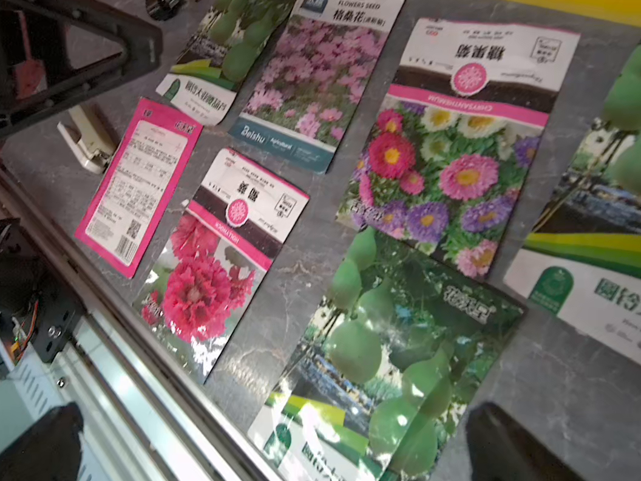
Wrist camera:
Q: Measure the spot at (x=88, y=136) to the spot at (x=521, y=415), straight line. (in centimetres) Tell me briefly.
A: Close to 47.2 cm.
Q: please estimate depth for the spot at (x=88, y=136)
(in centimetres) Tell me briefly.
A: Looks like 44.0 cm.
Q: distance from camera to the spot at (x=166, y=120)? (in centimetres) Tell me briefly.
A: Roughly 42.9 cm from the viewpoint.
Q: Camera distance of the spot at (x=521, y=415)? (in centimetres) Tell me briefly.
A: That's 26.3 cm.
Q: Give an estimate of the distance between the spot at (x=445, y=379) and the spot at (x=374, y=56). (in centimetres) Tell me briefly.
A: Just about 23.7 cm.
Q: Judging from the image, how far is the spot at (x=315, y=171) from the spot at (x=166, y=120)? (in centimetres) Tell me briefly.
A: About 20.1 cm.
Q: What is the distance between the camera and the spot at (x=374, y=56)? (in centimetres) Tell me briefly.
A: Approximately 34.4 cm.
